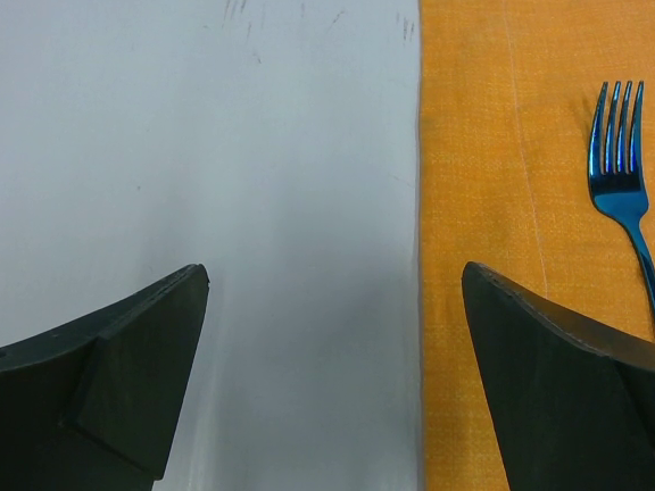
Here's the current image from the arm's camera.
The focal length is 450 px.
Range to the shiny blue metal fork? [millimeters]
about 187 millimetres
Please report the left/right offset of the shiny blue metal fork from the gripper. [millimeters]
right: 121 millimetres
